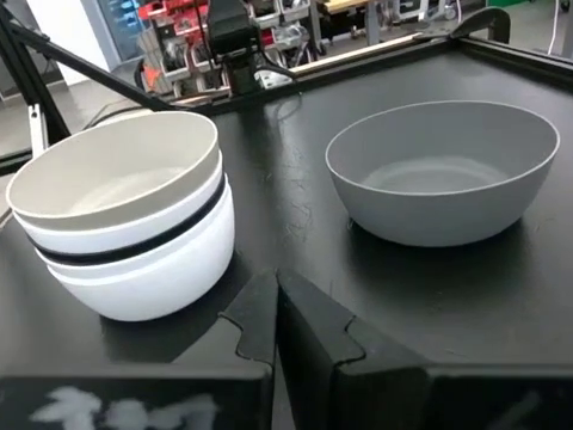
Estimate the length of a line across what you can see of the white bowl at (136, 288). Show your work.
Real span ≈ 12.5 cm
Edge pixels: (80, 300), (235, 234)
Span in the image = √((235 − 80)² + (300 − 234)²) = 168 px
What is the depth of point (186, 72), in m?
2.166
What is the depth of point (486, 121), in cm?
32.2
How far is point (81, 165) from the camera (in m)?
0.334
